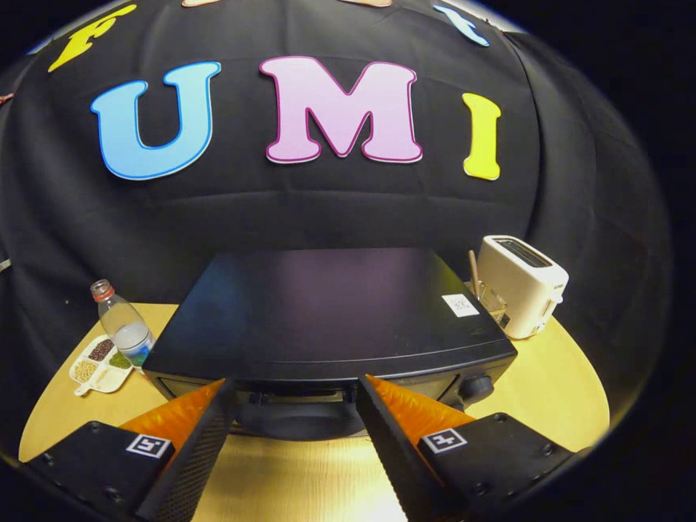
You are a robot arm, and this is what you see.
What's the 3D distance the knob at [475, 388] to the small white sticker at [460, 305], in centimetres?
9.7
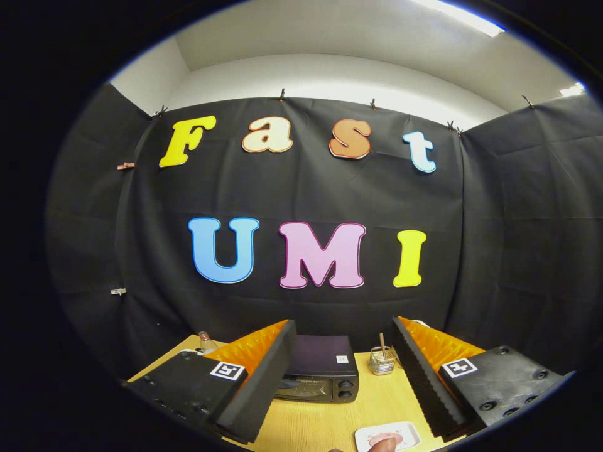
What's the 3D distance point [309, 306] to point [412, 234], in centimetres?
61.3
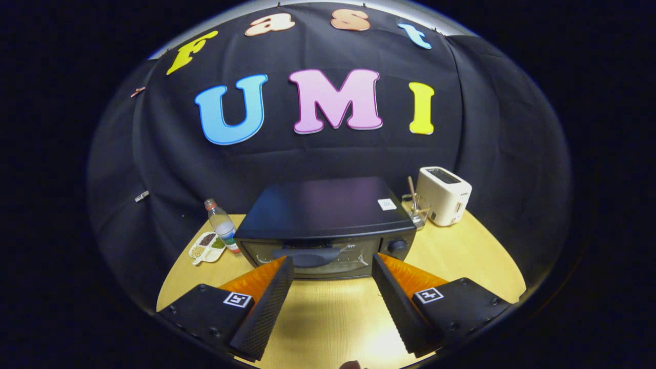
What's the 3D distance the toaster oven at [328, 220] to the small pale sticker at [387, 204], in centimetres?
12.1
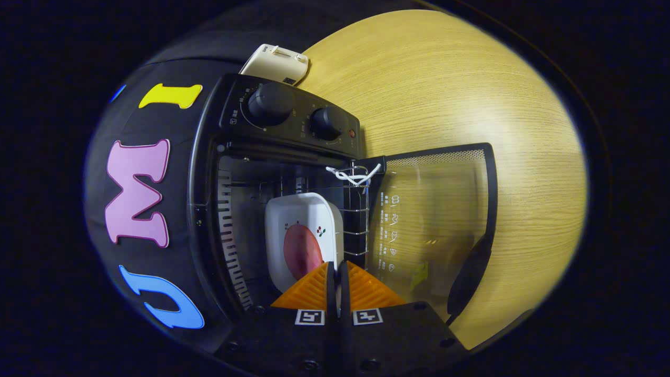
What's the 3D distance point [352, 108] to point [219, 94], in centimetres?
19.3
